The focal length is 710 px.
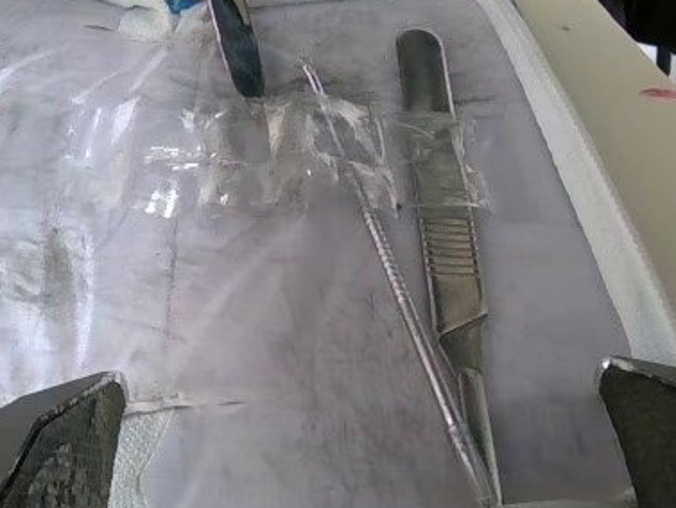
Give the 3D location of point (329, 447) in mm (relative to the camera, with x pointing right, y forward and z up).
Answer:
(-1, 93, -26)

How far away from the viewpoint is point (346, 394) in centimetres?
9.9

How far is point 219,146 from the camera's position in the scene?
0.136m

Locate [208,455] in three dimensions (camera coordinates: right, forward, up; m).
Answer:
(-0.017, 0.091, -0.026)

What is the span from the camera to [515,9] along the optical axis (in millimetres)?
172

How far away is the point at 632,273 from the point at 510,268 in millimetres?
18

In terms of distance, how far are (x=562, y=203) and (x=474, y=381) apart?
41 mm

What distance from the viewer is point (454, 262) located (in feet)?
0.381

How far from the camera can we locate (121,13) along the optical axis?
0.173 metres

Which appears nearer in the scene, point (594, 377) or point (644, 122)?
point (594, 377)

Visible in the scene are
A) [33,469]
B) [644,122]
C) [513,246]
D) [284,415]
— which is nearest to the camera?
[33,469]

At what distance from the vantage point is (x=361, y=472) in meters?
0.090

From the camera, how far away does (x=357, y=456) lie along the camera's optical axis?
9.2 cm

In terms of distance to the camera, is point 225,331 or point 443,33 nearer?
point 225,331

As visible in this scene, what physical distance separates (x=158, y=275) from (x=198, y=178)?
0.023 meters

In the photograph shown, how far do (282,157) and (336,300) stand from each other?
0.118 feet

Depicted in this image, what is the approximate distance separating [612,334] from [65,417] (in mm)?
77

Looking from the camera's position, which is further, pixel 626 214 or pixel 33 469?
pixel 626 214

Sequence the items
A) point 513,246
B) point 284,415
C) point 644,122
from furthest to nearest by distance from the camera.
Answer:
point 644,122 → point 513,246 → point 284,415

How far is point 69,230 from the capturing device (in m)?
0.120

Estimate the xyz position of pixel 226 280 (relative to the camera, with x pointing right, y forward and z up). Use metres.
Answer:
(-0.018, 0.113, -0.004)

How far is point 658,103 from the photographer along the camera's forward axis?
15.5 centimetres
